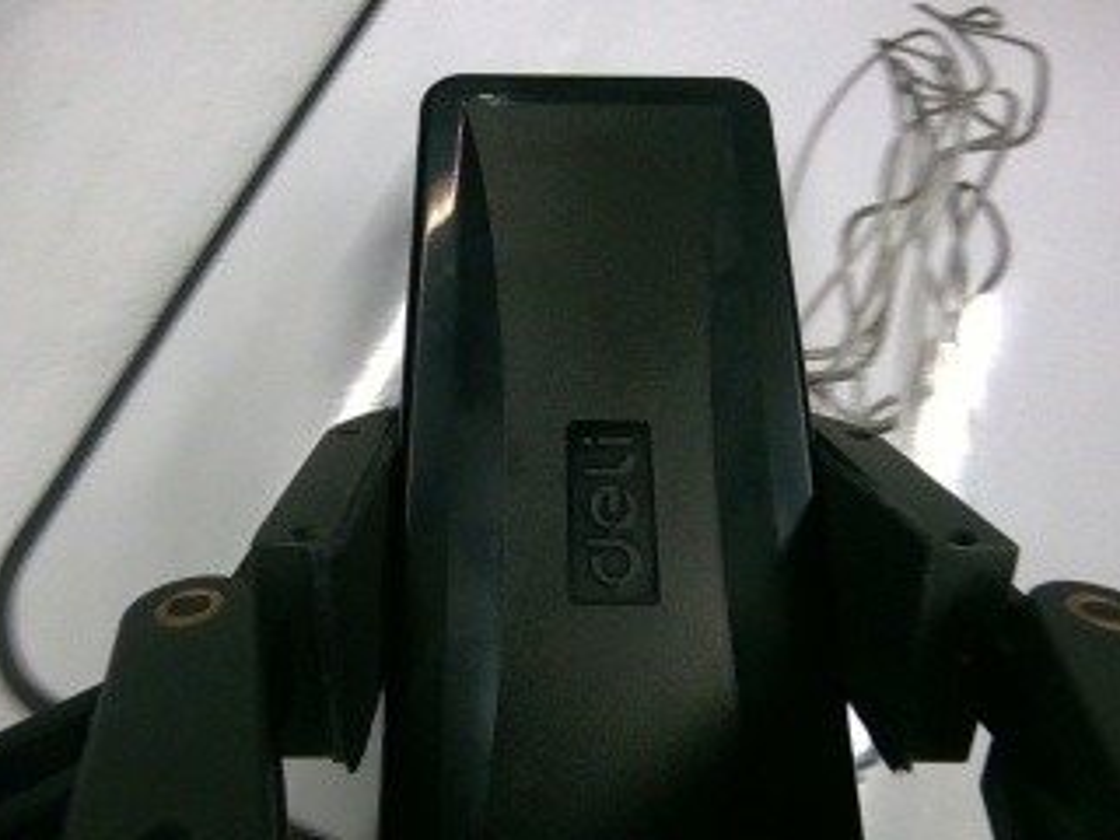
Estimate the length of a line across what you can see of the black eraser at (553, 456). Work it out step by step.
Actual size ~ 4.3 cm
Edges: (404, 456), (806, 456)
Size in the image = 806 - 404 = 402 px
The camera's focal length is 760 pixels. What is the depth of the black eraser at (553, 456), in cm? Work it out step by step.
Depth = focal length * actual size / size in the image = 760 * 4.3 / 402 = 8.1 cm
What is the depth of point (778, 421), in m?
0.082
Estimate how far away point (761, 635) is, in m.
0.074
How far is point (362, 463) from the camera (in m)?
0.079
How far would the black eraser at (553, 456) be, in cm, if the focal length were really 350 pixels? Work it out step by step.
Depth = focal length * actual size / size in the image = 350 * 4.3 / 402 = 3.7 cm
